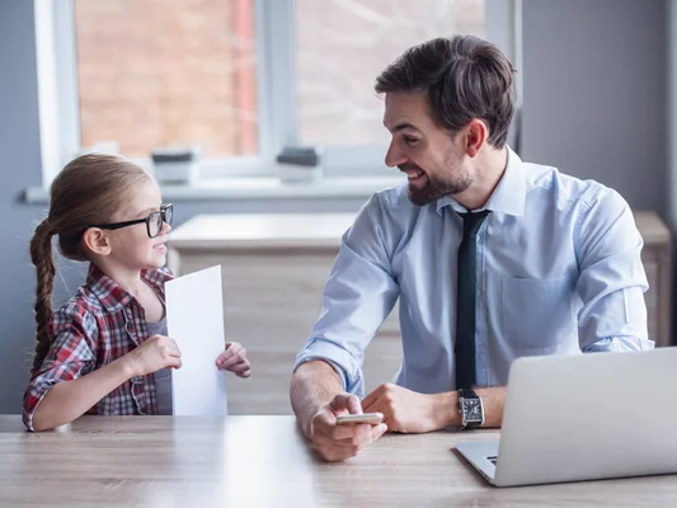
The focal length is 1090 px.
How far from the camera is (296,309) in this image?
3.00 m

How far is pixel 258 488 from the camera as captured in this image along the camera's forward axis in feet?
4.66

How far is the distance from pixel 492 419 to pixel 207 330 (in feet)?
1.75

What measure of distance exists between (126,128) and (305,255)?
1231mm

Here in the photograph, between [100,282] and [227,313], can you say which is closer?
[100,282]

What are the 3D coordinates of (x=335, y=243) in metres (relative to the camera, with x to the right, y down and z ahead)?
(-0.01, -0.03, 2.94)

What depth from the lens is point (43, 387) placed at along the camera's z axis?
174 centimetres

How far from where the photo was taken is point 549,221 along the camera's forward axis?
1948mm

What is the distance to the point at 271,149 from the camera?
3.86m

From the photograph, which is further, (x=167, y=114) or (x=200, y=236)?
(x=167, y=114)

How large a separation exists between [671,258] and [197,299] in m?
1.62

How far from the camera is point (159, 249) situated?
1.99 m

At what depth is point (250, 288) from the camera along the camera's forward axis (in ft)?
9.86

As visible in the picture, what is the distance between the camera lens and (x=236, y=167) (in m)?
3.89

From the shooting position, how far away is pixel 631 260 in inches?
72.6

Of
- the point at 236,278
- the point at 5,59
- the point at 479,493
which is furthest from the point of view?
the point at 5,59

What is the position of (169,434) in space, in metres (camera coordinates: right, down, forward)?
(-0.26, 0.28, 1.66)

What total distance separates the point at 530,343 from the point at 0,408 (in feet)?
7.85

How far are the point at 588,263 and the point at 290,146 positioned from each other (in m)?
2.00

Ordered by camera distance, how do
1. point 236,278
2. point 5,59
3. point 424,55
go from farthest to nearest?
1. point 5,59
2. point 236,278
3. point 424,55

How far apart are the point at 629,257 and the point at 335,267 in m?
0.53

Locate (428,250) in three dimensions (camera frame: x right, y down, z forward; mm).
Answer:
(165, -6, 1987)

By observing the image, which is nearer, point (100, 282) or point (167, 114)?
point (100, 282)
